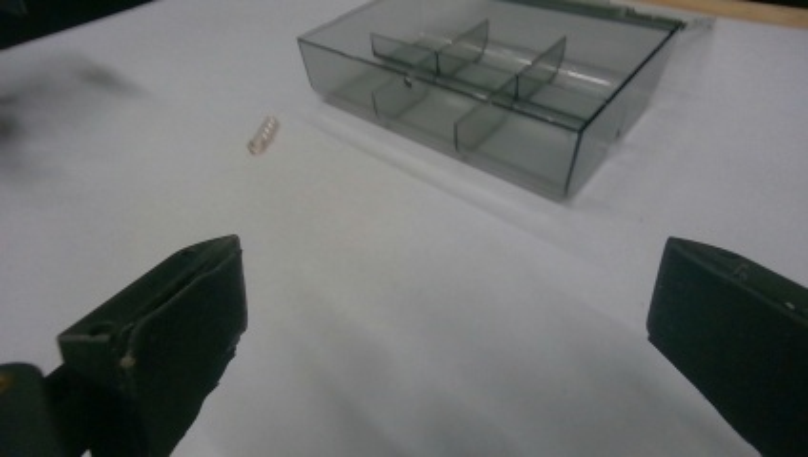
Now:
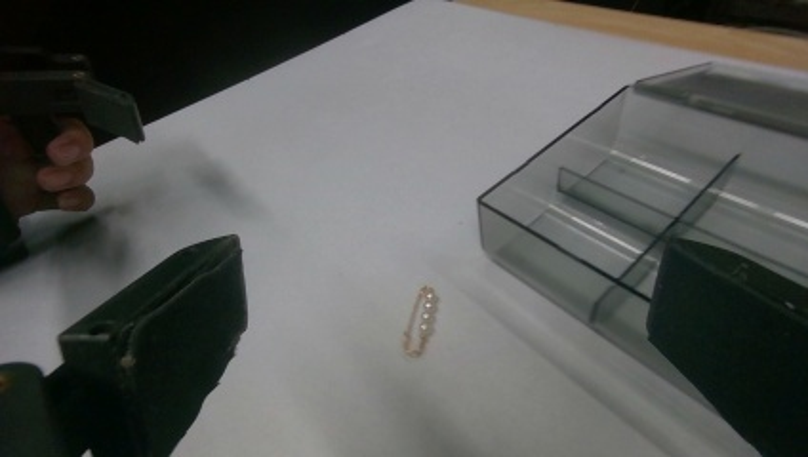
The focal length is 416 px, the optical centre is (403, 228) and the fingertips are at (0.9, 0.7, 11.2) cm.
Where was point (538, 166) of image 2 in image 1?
[351, 26]
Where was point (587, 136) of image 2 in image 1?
[393, 12]
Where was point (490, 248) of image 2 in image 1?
[318, 85]
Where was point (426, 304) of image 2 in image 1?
[268, 126]
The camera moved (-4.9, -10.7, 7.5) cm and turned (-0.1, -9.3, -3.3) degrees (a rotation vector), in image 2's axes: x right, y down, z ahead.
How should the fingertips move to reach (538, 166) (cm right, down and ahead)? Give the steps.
Match in image 1: (351, 26)
Lens distortion: small
With the camera's turn undone = (351, 26) rotated by (0.1, 9.3, 3.3) degrees = (430, 25)
Disparity in y = 25 − 166 = -141 px
Pixels from centre = 25 − 228 = -203 px
Depth = (focal length × move down − pixels from centre × move ahead) / disparity = (416 × (-10.7) − (-203) × 7.5) / (-141) = (-4451.2 − (-1522.5)) / (-141) = -2928.7 / (-141) = 20.8 cm
Right of the camera = (x − centre x) × depth / focal length = (538 − 403) × 20.8 / 416 = 6.8 cm
Down from the camera = (y − centre y) × depth / focal length = (166 − 228) × 20.8 / 416 = -3.1 cm
Offset = (right, down, depth) − fingertips = (6.8, -3.1, 20.8) − (0.9, 0.7, 11.2) = (5.9, -3.8, 9.6) cm
Would the fingertips close on that exact spot? no
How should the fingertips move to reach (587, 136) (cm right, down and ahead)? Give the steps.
Match in image 1: (393, 12)
Lens distortion: small
With the camera's turn undone = (393, 12) rotated by (0.1, 9.3, 3.3) degrees = (474, 10)
Disparity in y = 10 − 136 = -126 px
Pixels from centre = 10 − 228 = -218 px
Depth = (focal length × move down − pixels from centre × move ahead) / disparity = (416 × (-10.7) − (-218) × 7.5) / (-126) = (-4451.2 − (-1635)) / (-126) = -2816.2 / (-126) = 22.4 cm
Right of the camera ≈ 10.0 cm
Down from the camera ≈ -5.0 cm
Offset = (right, down, depth) − fingertips = (10.0, -5.0, 22.4) − (0.9, 0.7, 11.2) = (9.1, -5.7, 11.2) cm
Would the fingertips close on that exact spot? no
